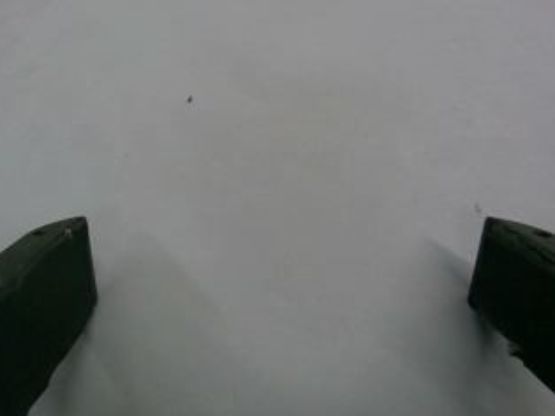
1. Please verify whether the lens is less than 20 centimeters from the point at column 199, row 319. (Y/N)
Y
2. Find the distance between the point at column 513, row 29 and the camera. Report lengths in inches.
6 inches
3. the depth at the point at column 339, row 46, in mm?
137 millimeters
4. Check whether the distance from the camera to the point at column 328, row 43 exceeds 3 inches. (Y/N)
Y
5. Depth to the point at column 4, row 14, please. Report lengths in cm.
14 centimeters
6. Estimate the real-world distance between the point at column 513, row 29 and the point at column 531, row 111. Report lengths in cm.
4 centimeters
